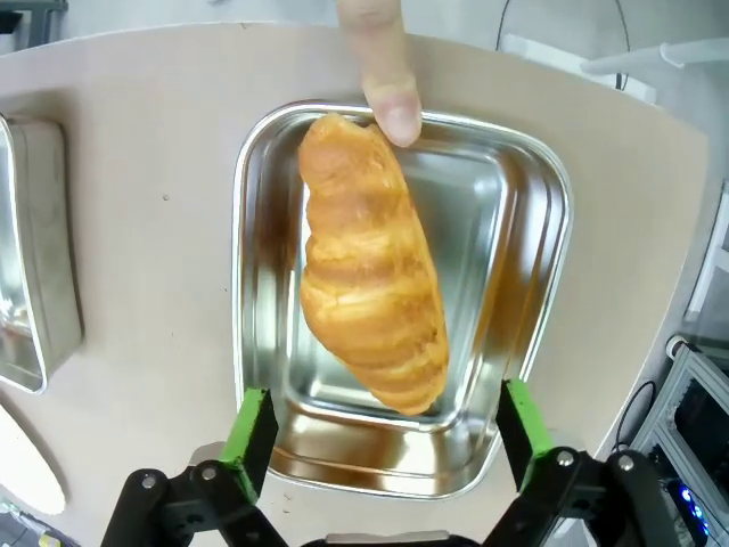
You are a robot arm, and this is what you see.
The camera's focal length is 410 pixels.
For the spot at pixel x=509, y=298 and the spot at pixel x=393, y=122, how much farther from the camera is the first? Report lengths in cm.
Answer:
6.4
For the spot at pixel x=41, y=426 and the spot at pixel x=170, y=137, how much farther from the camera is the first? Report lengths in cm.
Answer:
10.7
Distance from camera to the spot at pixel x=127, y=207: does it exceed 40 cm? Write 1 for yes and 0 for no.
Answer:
0
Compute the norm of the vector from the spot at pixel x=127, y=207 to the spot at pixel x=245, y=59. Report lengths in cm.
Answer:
10.9
